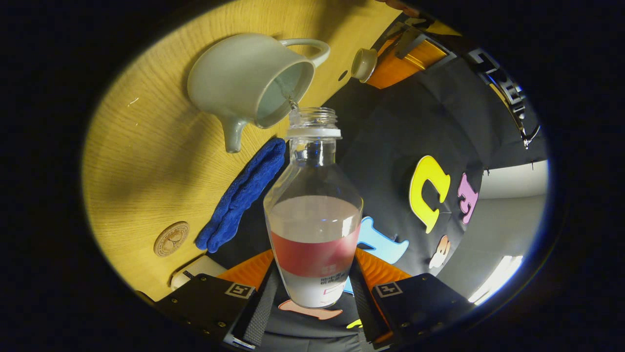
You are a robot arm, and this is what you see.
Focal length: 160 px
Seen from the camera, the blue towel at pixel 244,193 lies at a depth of 31.0 cm.
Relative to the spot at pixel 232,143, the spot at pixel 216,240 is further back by 16.8 cm.
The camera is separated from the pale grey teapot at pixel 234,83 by 6.7 cm.
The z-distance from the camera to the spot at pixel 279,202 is 8.0 cm.
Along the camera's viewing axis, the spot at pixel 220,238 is 27.8 cm out.
